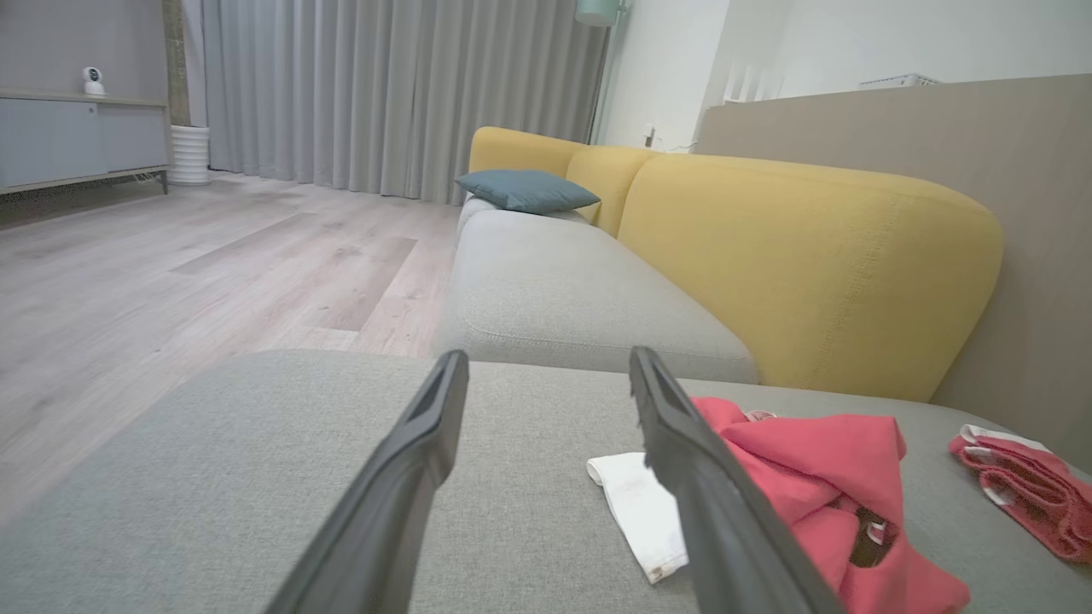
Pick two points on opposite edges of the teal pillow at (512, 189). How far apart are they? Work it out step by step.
Actual size ≈ 60.2 cm
Edges: (460, 185), (598, 197)
Apparent size = √((598 − 460)² + (197 − 185)²) = 139 px
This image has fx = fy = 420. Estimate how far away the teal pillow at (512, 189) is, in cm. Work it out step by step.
Depth = focal length × actual size / apparent size = 420 × 60.2 / 139 = 181.9 cm
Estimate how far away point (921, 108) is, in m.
0.843
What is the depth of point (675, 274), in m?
1.157
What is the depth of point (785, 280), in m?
0.756
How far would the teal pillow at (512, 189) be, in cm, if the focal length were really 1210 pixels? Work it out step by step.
Depth = focal length × actual size / apparent size = 1210 × 60.2 / 139 = 524.0 cm
